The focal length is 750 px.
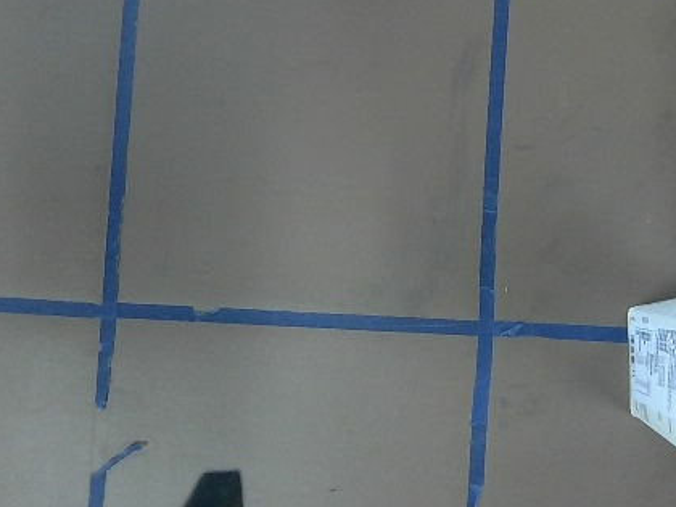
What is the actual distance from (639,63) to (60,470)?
462mm

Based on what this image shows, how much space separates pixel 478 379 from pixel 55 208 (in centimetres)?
29.7

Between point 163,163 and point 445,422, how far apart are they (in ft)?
0.82

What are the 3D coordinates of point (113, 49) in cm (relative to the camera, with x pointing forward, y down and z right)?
(49.9, -13.4, -14.6)

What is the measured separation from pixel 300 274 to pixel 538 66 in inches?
8.16

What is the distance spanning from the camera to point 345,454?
496mm

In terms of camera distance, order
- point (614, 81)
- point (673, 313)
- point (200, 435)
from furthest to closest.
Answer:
point (200, 435), point (614, 81), point (673, 313)

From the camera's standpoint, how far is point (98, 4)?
0.50m

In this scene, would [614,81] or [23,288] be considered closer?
[614,81]

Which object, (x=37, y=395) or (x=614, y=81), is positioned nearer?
(x=614, y=81)

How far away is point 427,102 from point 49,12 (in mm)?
254

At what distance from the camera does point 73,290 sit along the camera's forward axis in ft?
1.66

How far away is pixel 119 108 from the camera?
0.50 meters

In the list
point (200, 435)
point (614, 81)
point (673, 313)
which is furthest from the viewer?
point (200, 435)

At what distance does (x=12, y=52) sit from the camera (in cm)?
50.5

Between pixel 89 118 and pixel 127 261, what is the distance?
9.7 cm

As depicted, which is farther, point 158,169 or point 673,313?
point 158,169

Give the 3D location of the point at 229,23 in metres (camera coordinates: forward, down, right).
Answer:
(0.492, -0.151, -0.071)

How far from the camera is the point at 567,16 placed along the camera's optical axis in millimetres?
474

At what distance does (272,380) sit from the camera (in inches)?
19.61

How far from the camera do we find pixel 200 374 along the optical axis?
0.50 m

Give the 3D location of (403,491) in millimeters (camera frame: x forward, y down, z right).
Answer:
(494, 155, 43)

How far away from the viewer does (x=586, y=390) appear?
1.579ft
